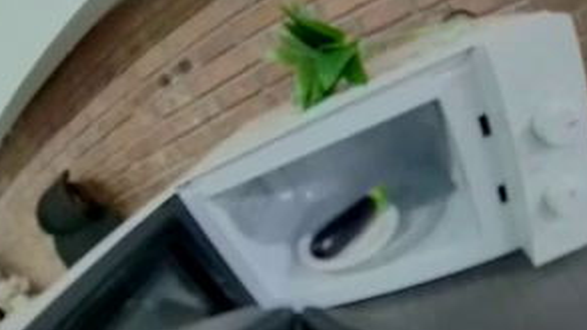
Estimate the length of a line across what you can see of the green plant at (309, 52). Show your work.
Real size ~ 8.1 cm
Endpoints: (281, 65), (347, 35)
Apparent size = sqrt((347 - 281)**2 + (65 - 35)**2) = 72 px
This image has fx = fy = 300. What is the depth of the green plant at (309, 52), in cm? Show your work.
Depth = focal length * real size / apparent size = 300 * 8.1 / 72 = 33.8 cm
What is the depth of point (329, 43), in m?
0.319
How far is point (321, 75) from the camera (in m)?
0.297
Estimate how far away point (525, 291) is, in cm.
25.7
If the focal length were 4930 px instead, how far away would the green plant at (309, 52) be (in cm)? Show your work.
Depth = focal length * real size / apparent size = 4930 * 8.1 / 72 = 554.6 cm
